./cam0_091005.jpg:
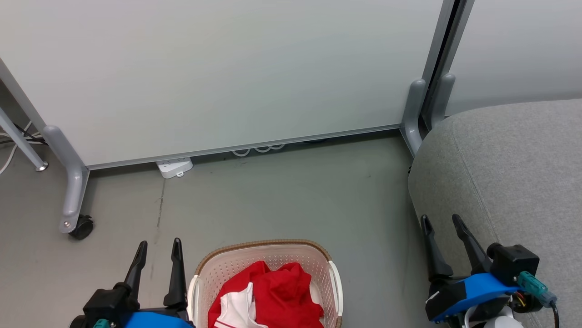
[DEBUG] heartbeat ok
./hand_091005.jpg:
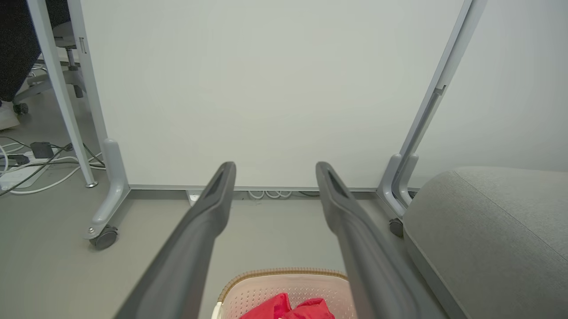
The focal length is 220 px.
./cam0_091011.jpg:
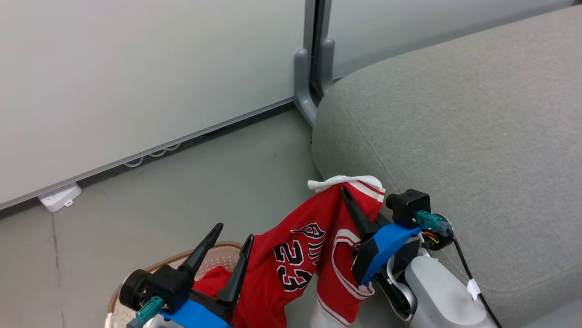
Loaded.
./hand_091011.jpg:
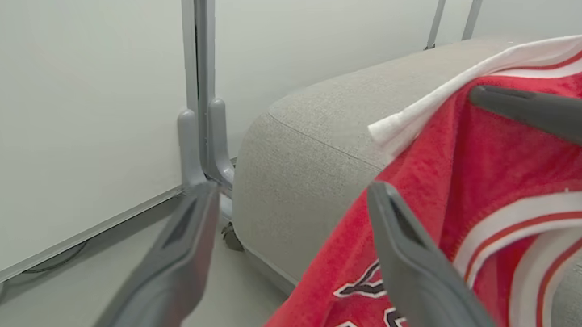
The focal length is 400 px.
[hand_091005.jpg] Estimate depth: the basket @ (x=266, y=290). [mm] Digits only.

451

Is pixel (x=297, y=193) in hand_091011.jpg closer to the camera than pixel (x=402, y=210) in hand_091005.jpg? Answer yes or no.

Yes

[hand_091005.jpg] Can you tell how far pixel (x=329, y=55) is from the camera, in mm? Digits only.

596

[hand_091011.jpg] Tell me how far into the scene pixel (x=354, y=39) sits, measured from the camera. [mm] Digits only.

1125

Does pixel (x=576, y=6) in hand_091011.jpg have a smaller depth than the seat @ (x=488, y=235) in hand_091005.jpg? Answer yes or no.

No

